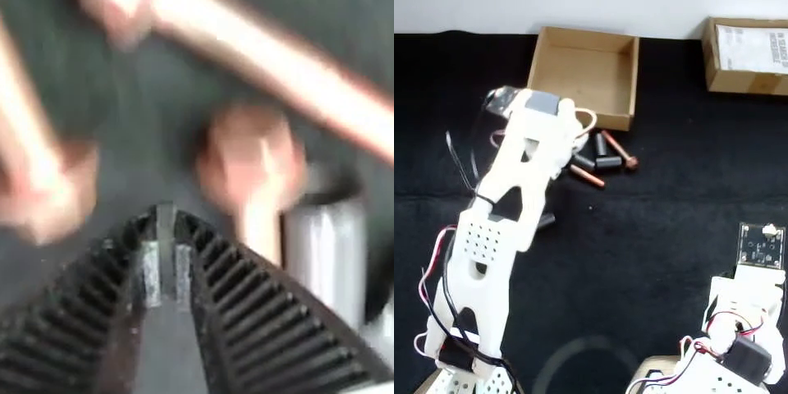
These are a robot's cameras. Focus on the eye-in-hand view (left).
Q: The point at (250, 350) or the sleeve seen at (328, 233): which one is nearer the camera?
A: the point at (250, 350)
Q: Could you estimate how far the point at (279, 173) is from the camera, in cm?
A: around 11.9 centimeters
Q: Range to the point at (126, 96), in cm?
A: around 12.3 centimeters
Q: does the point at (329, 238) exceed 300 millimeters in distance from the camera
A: no
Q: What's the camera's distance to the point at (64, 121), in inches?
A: around 4.9 inches
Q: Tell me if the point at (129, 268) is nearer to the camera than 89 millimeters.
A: no
